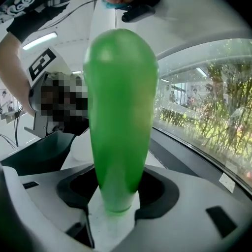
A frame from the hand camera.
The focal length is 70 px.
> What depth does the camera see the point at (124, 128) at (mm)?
50 millimeters
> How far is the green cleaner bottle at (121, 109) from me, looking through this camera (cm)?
4.7 centimeters
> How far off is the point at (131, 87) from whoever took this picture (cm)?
4.5 centimeters
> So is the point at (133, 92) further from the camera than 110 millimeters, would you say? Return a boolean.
false
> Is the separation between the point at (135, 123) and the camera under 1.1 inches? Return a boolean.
false
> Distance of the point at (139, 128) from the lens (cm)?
5.2 centimeters
